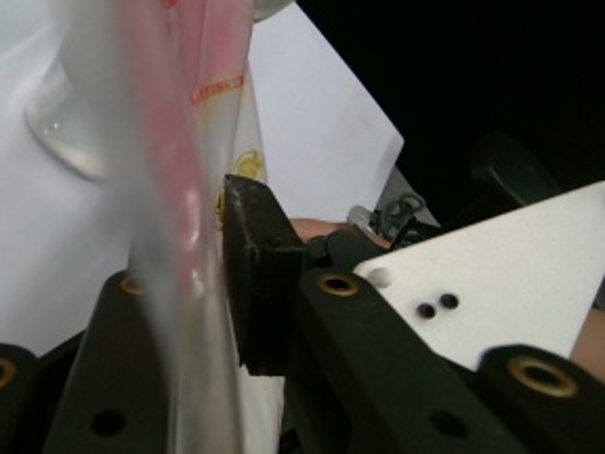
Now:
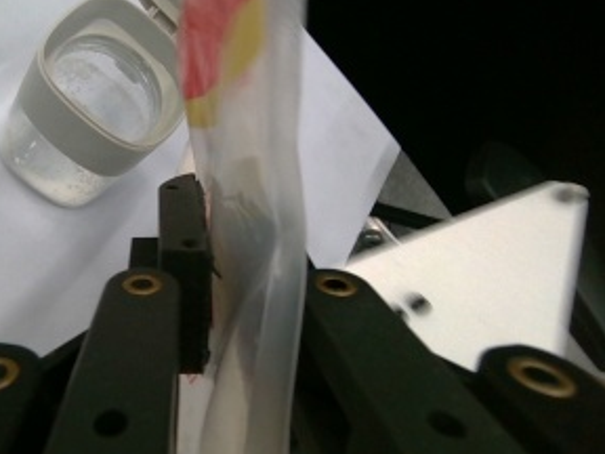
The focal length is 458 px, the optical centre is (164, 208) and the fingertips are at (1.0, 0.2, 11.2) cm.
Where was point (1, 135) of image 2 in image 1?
[30, 105]
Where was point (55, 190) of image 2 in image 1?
[84, 160]
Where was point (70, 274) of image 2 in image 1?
[96, 246]
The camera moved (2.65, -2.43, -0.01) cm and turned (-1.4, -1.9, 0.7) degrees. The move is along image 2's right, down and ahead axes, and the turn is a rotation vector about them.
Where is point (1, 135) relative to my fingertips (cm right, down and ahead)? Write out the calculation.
Match in image 1: (30, 105)
Lens distortion: small
With the camera's turn undone = (30, 105) rotated by (1.4, 1.9, -0.7) degrees = (44, 96)
Parallax in x = 44 - 1 = 43 px
Pixels from centre = 44 - 164 = -120 px
Depth = (focal length · move right - pixels from centre · move ahead) / parallax = (458 · 2.65 - (-120) · (-0.01)) / 43 = (1213.7 - 1.2) / 43 = 1212.5 / 43 = 28.2 cm
Right of the camera = (x - centre x) · depth / focal length = (1 - 164) · 28.2 / 458 = -10.0 cm
Down from the camera = (y - centre y) · depth / focal length = (135 - 208) · 28.2 / 458 = -4.5 cm
Offset = (right, down, depth) - fingertips = (-10.0, -4.5, 28.2) - (1.0, 0.2, 11.2) = (-11.0, -4.7, 17.0) cm
Between the fingers? no
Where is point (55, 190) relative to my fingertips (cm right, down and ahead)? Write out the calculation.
Match in image 1: (84, 160)
Lens distortion: small
With the camera's turn undone = (84, 160) rotated by (1.4, 1.9, -0.7) degrees = (99, 150)
Parallax in x = 99 - 55 = 44 px
Pixels from centre = 99 - 164 = -65 px
Depth = (focal length · move right - pixels from centre · move ahead) / parallax = (458 · 2.65 - (-65) · (-0.01)) / 44 = (1213.7 - 0.65) / 44 = 1213.05 / 44 = 27.6 cm
Right of the camera = (x - centre x) · depth / focal length = (55 - 164) · 27.6 / 458 = -6.6 cm
Down from the camera = (y - centre y) · depth / focal length = (190 - 208) · 27.6 / 458 = -1.1 cm
Offset = (right, down, depth) - fingertips = (-6.6, -1.1, 27.6) - (1.0, 0.2, 11.2) = (-7.6, -1.3, 16.4) cm
Between the fingers? no
